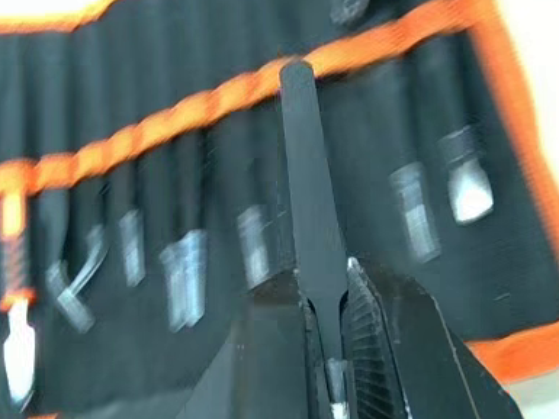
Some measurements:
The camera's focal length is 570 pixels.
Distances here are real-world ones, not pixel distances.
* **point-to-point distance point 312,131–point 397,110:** 48 mm
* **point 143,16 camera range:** 216 mm
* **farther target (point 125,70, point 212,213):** Point 125,70
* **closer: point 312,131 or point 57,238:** Point 312,131
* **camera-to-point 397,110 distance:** 166 mm
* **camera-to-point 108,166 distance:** 206 mm
